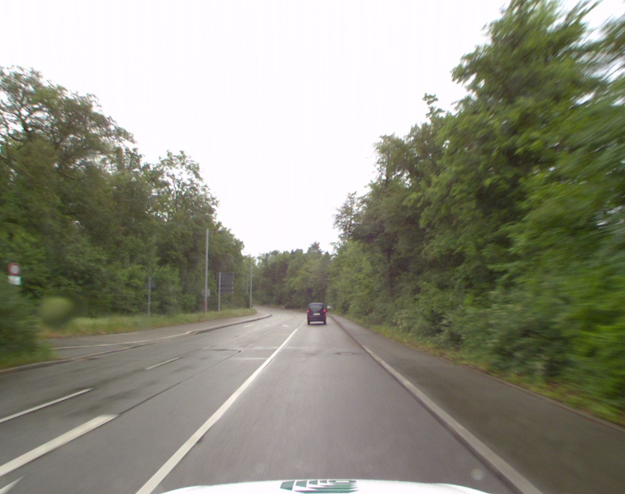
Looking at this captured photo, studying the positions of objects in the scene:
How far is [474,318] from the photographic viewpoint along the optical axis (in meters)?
12.1

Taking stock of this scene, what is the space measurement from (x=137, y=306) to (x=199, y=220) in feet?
63.4

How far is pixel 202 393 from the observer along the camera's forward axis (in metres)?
8.37

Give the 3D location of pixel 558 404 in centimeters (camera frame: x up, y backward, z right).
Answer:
(-226, -658, 358)

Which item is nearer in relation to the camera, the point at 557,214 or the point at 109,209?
the point at 557,214

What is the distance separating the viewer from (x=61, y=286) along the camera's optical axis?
2735 cm

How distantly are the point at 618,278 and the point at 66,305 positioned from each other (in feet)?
85.1

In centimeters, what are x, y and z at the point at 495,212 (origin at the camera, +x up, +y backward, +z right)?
(98, -1430, 552)

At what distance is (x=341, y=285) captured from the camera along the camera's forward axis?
68063 millimetres

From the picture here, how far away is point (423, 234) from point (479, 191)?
7238 millimetres

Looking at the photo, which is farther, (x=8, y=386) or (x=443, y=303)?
(x=443, y=303)

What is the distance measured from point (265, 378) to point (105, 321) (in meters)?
16.9

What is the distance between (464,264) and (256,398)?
11.9 metres

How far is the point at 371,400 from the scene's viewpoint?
7.36 meters

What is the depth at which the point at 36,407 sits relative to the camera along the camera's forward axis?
7.18 m

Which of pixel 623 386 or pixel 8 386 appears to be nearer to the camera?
pixel 623 386

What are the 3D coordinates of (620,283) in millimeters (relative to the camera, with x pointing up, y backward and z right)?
(-438, -5496, 3637)

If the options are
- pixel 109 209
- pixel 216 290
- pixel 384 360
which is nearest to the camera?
pixel 384 360

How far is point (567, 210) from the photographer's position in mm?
11055

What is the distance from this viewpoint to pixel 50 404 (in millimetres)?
7338

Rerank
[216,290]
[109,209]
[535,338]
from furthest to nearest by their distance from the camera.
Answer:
[216,290], [109,209], [535,338]

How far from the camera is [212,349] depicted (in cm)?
1761

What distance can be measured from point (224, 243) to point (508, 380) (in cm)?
7304
